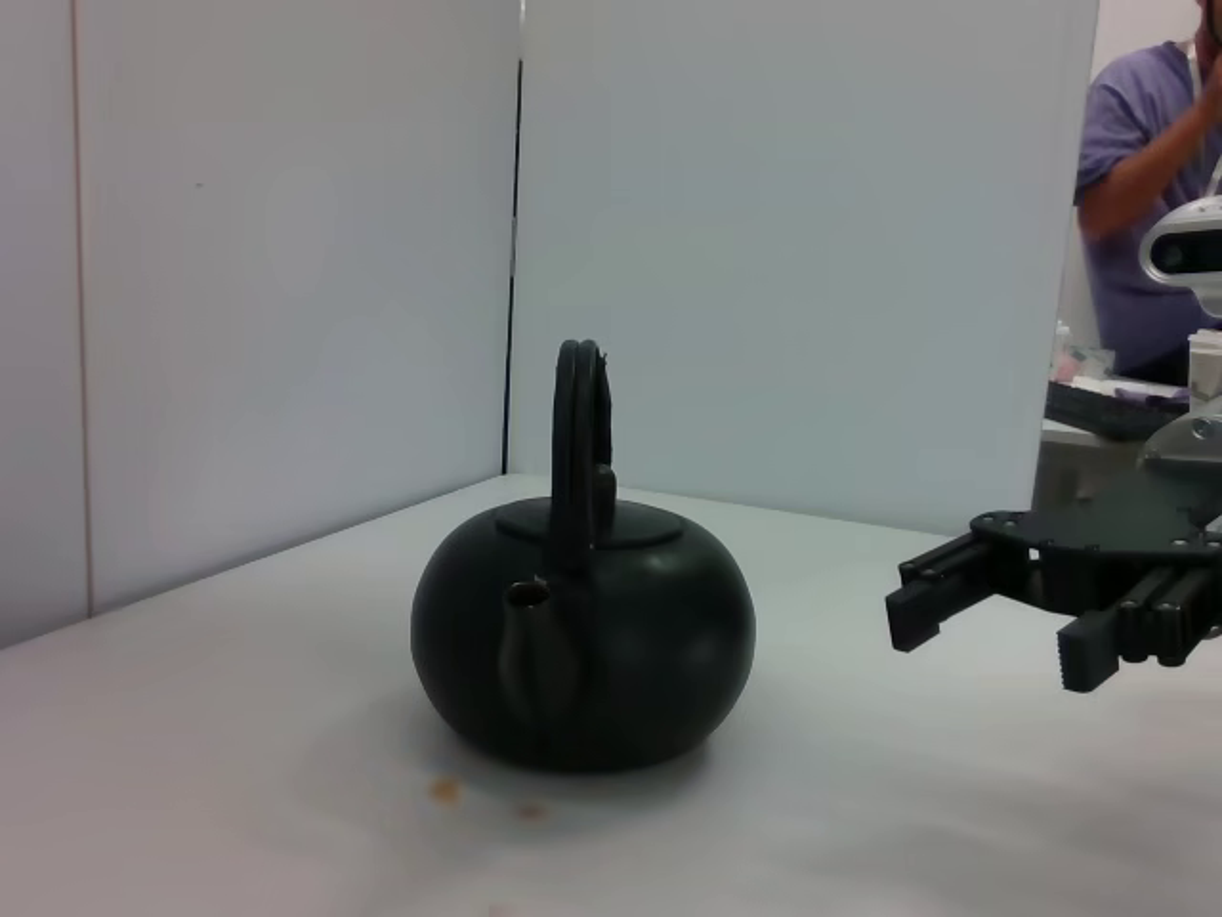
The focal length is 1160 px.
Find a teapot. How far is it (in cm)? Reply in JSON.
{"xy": [583, 619], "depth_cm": 40.2}
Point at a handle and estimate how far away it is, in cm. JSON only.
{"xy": [583, 482], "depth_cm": 40.9}
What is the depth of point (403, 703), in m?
0.49
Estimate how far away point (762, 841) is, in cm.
39.5
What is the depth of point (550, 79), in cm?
87.4
